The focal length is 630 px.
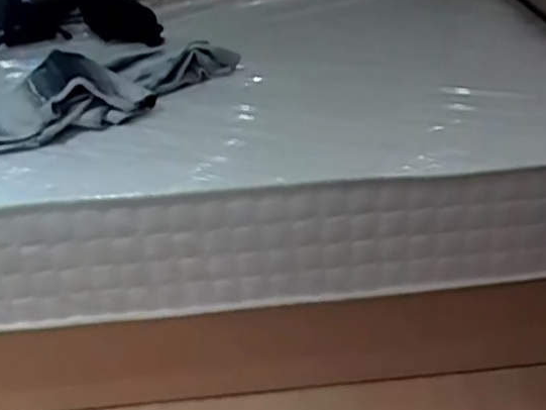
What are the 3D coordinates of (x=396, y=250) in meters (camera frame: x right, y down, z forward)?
(0.200, 0.074, 1.006)

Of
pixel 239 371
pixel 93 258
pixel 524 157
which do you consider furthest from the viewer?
pixel 239 371

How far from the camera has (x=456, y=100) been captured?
107.2 cm

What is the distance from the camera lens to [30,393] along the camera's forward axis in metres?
1.199

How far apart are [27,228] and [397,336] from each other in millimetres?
646

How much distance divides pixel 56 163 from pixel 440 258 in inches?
25.74

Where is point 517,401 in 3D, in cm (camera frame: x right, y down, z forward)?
(46.0, 37.0, 115.7)

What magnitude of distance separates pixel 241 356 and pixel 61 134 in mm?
508

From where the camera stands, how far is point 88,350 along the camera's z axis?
1.119m

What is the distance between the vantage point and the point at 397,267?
102.0 centimetres

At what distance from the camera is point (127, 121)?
3.837 ft

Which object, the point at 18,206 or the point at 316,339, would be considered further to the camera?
the point at 316,339

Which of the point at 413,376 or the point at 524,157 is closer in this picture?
the point at 524,157

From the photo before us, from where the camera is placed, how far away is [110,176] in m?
1.023

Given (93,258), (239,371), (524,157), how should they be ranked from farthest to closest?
1. (239,371)
2. (93,258)
3. (524,157)

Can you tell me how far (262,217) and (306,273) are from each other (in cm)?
12.5

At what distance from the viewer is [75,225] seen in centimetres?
99.6

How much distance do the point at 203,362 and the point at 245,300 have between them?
0.174 m

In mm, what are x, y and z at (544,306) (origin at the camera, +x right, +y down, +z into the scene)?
(480, 180, 1081)

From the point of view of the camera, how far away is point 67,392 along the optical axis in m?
1.195

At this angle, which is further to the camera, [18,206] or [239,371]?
[239,371]

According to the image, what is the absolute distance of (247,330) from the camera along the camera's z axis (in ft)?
3.578

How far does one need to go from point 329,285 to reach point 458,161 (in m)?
0.292
